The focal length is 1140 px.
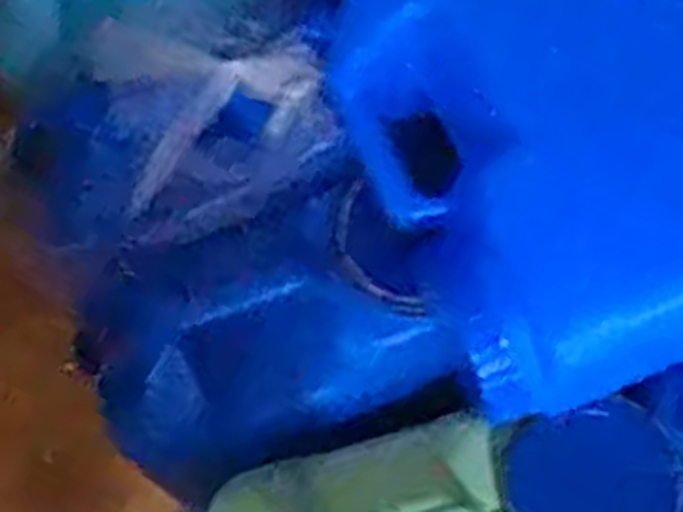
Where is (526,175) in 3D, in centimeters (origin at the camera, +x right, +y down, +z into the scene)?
(12.7, -5.5, 77.0)

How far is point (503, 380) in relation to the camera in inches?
26.23

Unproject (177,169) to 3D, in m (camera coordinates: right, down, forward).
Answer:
(-0.126, -0.067, 0.880)

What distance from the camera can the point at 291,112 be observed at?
2.797 ft

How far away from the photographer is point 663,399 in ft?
2.49

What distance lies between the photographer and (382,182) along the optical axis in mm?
777

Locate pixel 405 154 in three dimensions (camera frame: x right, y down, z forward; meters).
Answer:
(0.044, -0.070, 0.774)

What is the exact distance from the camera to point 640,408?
76.0cm

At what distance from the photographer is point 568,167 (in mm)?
766

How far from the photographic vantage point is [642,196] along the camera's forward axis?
2.482ft

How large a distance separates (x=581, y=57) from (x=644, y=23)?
0.05 meters

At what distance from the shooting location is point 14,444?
1226mm

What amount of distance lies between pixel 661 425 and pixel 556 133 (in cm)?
20.7

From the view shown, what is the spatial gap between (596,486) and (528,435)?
0.06 meters

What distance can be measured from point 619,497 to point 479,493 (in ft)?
0.30

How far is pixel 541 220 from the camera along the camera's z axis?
2.538ft

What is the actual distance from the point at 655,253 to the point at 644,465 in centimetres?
14.1
